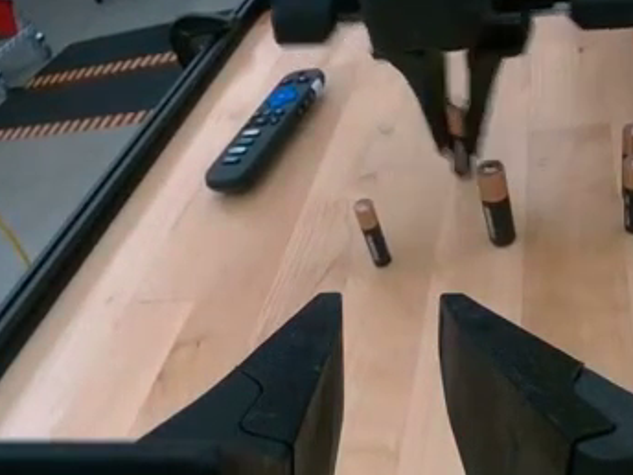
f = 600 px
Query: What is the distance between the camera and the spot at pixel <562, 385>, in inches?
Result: Approx. 2.7 inches
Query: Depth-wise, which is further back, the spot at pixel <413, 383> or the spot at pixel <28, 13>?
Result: The spot at pixel <28, 13>
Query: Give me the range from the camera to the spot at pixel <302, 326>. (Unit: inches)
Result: Approx. 3.5 inches
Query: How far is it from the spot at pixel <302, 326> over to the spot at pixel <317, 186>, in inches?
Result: Approx. 12.3 inches
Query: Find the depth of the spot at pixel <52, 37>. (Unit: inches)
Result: Approx. 149.3 inches
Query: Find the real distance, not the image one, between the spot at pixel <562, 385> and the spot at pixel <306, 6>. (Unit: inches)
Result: Approx. 10.8 inches
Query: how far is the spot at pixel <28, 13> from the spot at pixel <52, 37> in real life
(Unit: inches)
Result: Approx. 32.9 inches
